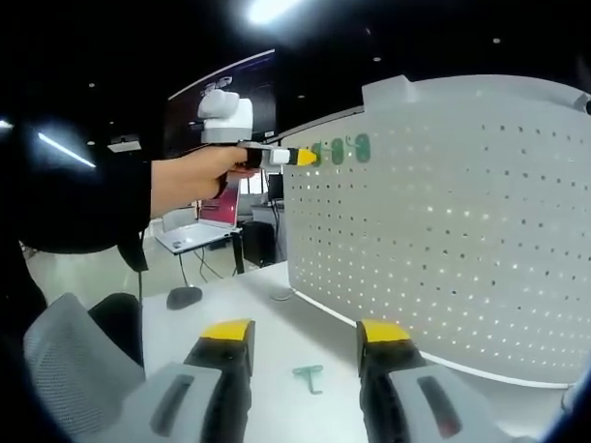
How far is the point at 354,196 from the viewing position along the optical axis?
12.26 inches

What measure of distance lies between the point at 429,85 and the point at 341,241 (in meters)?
2.939

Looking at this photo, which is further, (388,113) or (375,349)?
(388,113)

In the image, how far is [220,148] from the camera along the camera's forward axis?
23.8cm

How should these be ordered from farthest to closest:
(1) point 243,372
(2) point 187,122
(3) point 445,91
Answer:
1. (3) point 445,91
2. (2) point 187,122
3. (1) point 243,372

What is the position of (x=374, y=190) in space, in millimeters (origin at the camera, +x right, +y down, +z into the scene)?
(115, -46, 280)

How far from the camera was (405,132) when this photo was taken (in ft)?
0.733

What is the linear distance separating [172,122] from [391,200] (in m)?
0.937

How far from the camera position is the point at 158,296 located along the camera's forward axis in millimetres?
446

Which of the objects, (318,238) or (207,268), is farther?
(207,268)

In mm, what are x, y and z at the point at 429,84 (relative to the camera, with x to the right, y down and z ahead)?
(1780, -1863, 1841)

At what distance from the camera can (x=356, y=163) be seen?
0.298 m

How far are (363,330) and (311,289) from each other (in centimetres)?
35.5

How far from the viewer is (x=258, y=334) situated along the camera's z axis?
0.336 metres

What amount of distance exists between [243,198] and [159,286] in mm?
2409

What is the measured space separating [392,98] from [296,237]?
285.9 centimetres

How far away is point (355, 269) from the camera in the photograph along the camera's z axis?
0.328 m

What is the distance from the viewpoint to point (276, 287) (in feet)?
1.713

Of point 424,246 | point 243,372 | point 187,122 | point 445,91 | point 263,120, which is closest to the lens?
point 243,372

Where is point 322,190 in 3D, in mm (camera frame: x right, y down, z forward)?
(49, -57, 365)

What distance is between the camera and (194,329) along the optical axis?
1.097ft

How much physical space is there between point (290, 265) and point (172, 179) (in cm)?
34.7
